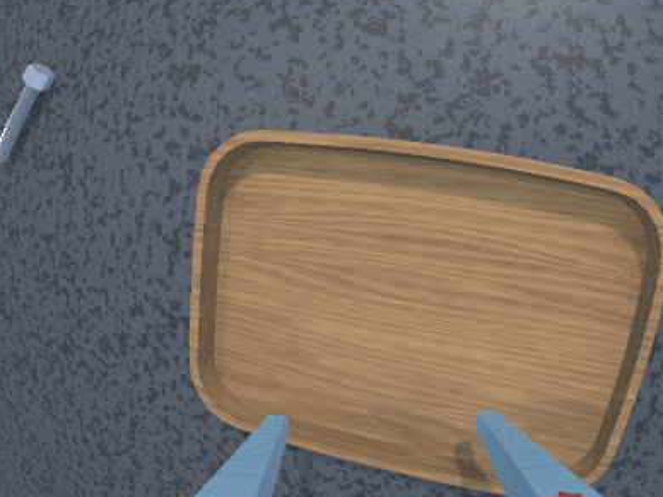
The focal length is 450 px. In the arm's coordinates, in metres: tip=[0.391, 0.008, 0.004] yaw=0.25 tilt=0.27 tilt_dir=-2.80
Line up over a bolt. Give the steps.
Bolt: pixel (28, 99)
Going straight down, the gripper lands at: (403, 377)
Error right in the picture ~ -0.235 m
Error up in the picture ~ 0.162 m
Picture right, in the arm's axes = (cos(yaw), sin(yaw)) = (cos(0.25), sin(0.25)) = (0.969, 0.247)
Picture up, in the arm's axes = (-sin(yaw), cos(yaw)) = (-0.247, 0.969)
Move = error right * picture right + error up * picture up = -0.235 * (0.969, 0.247) + 0.162 * (-0.247, 0.969) = (-0.268, 0.099) m
New position = tip + move = (0.391, 0.008) + (-0.268, 0.099) = (0.123, 0.107) m
Length of the move = sqrt((-0.268)**2 + 0.099**2) = 0.286 m
Lined up before moving (within 0.02 m)? 0.286 >= 0.02, so no
